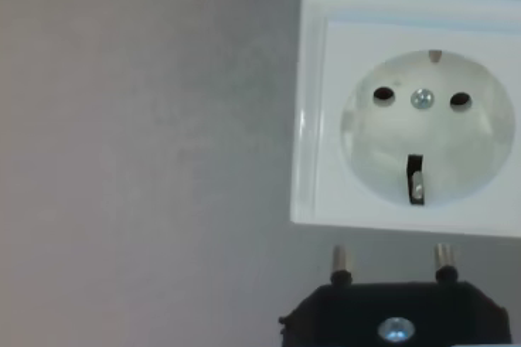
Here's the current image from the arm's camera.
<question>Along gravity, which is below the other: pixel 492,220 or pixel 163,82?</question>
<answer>It's pixel 163,82.</answer>
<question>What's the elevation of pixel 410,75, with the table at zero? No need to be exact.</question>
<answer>It's 4 cm up.</answer>
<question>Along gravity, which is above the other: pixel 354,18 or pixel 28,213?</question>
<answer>It's pixel 354,18.</answer>
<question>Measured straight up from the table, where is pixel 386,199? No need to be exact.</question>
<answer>Its height is 5 cm.</answer>
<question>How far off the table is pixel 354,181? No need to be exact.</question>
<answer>Its height is 5 cm.</answer>
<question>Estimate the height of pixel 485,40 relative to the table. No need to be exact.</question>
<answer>Its height is 5 cm.</answer>
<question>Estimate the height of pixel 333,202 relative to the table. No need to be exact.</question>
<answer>It's 5 cm up.</answer>
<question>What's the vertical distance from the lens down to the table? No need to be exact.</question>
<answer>It's 23 cm up.</answer>
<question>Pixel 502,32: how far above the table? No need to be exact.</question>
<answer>Its height is 5 cm.</answer>
